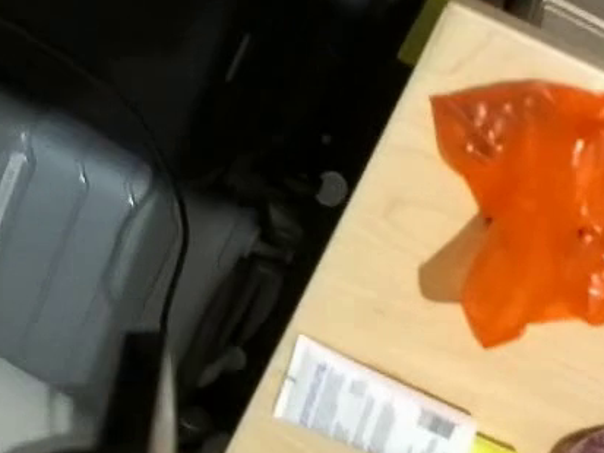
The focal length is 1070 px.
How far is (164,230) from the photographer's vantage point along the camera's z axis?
127.0cm

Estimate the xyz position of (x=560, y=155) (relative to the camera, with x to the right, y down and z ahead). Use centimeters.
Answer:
(10.9, -3.0, 46.0)

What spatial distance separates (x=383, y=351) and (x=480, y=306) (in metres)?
0.074

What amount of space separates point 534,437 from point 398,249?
0.395 feet

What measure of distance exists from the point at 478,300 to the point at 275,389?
137 mm

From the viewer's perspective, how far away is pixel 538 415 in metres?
0.533

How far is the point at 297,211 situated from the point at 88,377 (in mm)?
381

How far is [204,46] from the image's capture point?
1140mm

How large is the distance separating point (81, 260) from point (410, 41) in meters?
0.479

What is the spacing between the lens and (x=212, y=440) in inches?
57.15

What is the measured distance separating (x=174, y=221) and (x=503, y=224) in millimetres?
817

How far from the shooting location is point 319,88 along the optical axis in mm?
1144

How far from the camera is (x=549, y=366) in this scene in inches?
20.48

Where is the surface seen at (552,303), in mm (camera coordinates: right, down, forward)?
(109, 34, 471)

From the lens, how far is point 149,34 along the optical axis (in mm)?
1149

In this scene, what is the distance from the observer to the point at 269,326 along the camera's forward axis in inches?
52.57

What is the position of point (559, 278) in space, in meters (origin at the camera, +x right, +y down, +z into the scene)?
(0.110, 0.023, 0.465)

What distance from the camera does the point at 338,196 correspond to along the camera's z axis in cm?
126.1
